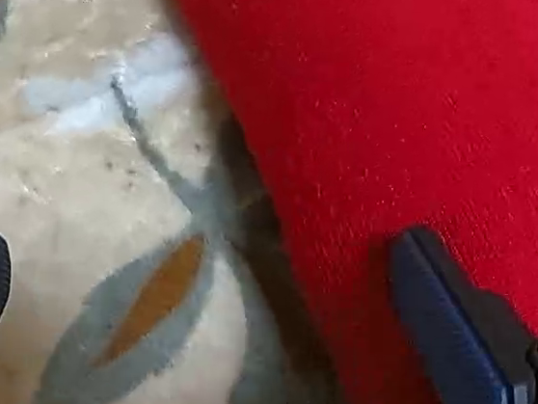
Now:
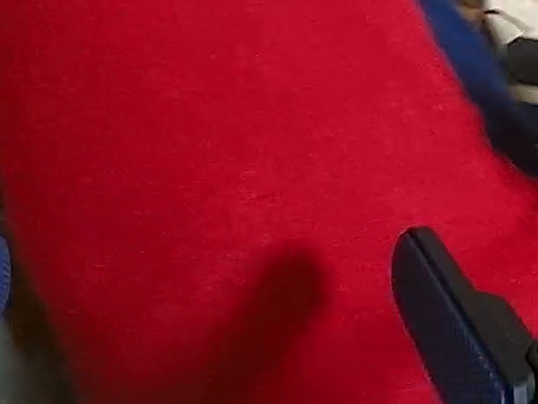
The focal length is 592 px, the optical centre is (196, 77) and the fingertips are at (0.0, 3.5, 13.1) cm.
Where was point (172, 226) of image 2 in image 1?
[447, 233]
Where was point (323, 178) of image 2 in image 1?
out of view
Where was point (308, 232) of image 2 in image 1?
out of view
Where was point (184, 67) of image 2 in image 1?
[447, 75]
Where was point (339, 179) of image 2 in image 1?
out of view
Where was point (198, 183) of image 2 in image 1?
[473, 188]
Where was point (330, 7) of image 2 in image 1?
out of view
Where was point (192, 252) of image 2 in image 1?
[469, 258]
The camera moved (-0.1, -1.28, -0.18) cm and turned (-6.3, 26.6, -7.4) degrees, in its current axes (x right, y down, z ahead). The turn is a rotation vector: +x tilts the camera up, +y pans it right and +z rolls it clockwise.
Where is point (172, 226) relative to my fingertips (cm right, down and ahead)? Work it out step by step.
Match in image 1: (447, 233)
Lens distortion: too large to triangulate
Depth ~ 13.1 cm
Right of the camera = (x - centre x) * depth / focal length = (172 - 196) * 13.1 / 592 = -0.5 cm
Down from the camera = (y - centre y) * depth / focal length = (226 - 77) * 13.1 / 592 = 3.3 cm
Offset = (right, down, depth) - fingertips = (-0.5, 3.3, 13.1) - (0.0, 3.5, 13.1) = (-0.5, -0.2, 0.0) cm
Would closing now pinch that exact spot? yes
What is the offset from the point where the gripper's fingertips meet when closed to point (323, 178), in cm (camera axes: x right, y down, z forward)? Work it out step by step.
Match in image 1: out of view, so can't triangulate
Depth ~ 14.4 cm
Right of the camera = (x - centre x) * depth / focal length = (323 - 196) * 14.4 / 592 = 3.1 cm
Down from the camera = (y - centre y) * depth / focal length = (178 - 77) * 14.4 / 592 = 2.5 cm
Offset = (right, down, depth) - fingertips = (3.1, 2.5, 14.4) - (0.0, 3.5, 13.1) = (3.1, -1.0, 1.3) cm
Would closing now pinch that exact spot? no
